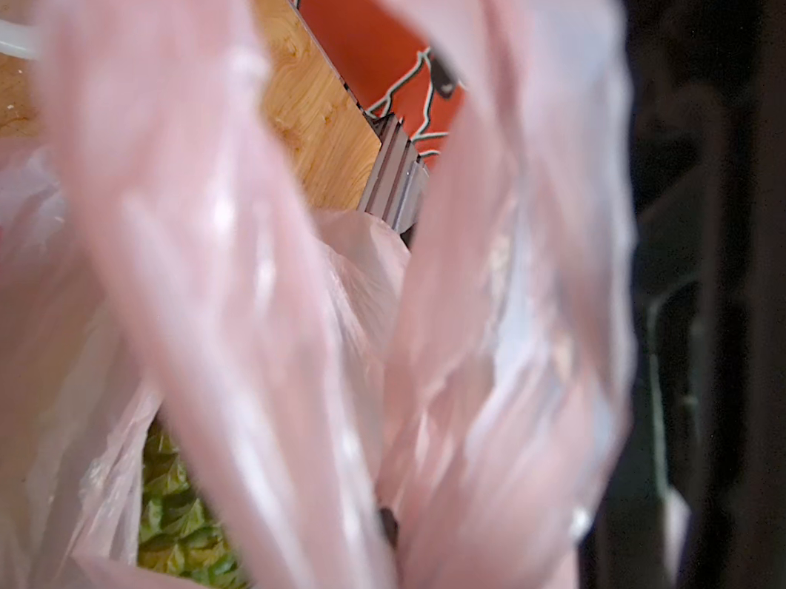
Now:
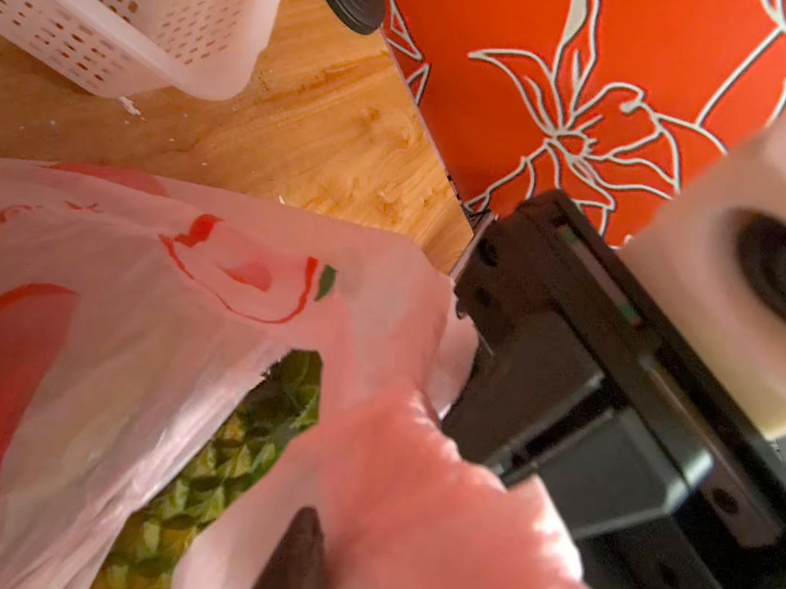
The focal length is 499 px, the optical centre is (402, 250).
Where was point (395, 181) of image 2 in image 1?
[291, 102]
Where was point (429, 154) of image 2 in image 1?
[320, 64]
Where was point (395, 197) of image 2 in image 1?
[294, 121]
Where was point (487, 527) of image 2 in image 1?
moved
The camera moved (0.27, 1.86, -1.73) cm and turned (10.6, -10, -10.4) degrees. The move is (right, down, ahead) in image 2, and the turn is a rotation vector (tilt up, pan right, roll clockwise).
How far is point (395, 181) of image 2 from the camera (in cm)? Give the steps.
Same point in image 1: (291, 102)
Lens distortion: small, but non-square pixels can throw off triangulation
Depth ≈ 58.5 cm
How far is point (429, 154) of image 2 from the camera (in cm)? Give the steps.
Same point in image 1: (320, 64)
Lens distortion: small, but non-square pixels can throw off triangulation
Depth ≈ 66.2 cm
